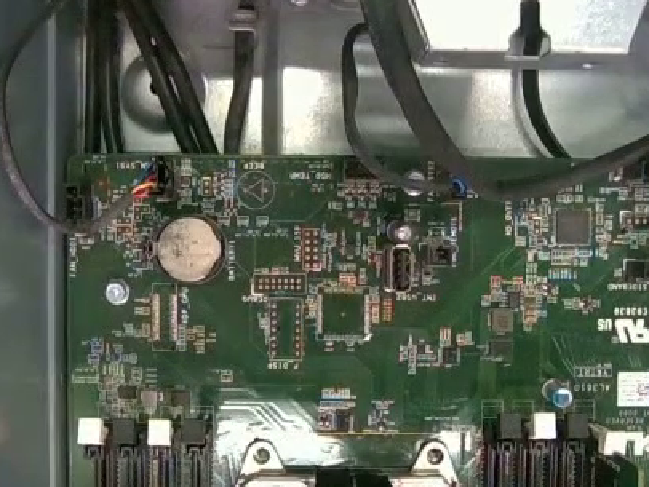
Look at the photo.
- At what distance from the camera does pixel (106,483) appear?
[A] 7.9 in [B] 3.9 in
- [A] 7.9 in
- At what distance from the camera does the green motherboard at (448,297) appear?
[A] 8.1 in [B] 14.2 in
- [A] 8.1 in
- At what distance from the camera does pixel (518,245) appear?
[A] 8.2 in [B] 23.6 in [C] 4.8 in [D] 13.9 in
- [A] 8.2 in
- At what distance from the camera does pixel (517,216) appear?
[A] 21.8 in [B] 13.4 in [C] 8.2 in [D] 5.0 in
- [C] 8.2 in
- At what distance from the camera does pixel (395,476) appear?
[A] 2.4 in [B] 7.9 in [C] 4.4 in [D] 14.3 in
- [B] 7.9 in
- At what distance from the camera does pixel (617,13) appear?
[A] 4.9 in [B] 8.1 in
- [A] 4.9 in
